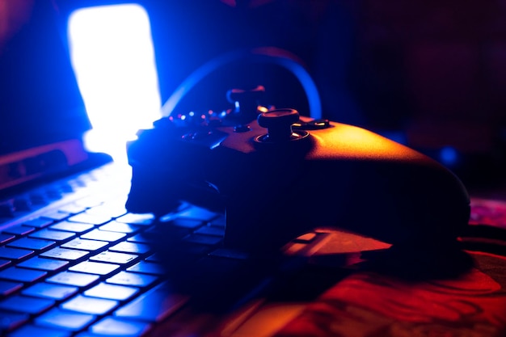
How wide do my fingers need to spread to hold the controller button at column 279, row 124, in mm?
14
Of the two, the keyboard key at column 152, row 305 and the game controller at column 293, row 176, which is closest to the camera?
keyboard key
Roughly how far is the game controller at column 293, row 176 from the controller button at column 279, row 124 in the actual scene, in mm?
22
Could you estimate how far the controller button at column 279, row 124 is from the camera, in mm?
273
